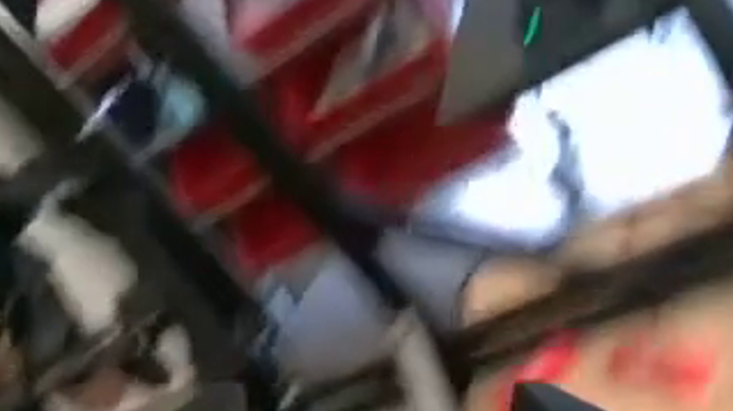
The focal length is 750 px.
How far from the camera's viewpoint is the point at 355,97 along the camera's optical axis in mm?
2462

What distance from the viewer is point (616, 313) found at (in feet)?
2.37

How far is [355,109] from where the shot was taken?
8.158ft

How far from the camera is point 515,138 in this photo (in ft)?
8.61

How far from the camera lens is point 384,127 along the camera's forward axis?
2574 mm

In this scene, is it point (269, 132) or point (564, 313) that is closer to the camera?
point (269, 132)

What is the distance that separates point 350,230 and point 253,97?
0.491 ft

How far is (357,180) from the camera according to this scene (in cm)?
264.1

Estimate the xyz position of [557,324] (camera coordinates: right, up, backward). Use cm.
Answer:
(18.8, -12.0, -74.9)

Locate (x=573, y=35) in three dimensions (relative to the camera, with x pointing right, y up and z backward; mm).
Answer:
(294, 240, -1124)

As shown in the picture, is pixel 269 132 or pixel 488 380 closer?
pixel 269 132

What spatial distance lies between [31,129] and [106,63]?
0.48m

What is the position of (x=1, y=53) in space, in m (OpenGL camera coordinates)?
(-1.335, 0.552, -2.707)

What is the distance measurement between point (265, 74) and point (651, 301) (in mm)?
1960

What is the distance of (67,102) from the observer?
277.4 centimetres

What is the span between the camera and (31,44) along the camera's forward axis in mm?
2668

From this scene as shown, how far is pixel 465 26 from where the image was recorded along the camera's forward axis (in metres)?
1.47

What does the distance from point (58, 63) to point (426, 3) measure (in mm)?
1267

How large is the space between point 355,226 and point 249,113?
0.464ft

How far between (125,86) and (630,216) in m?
2.50
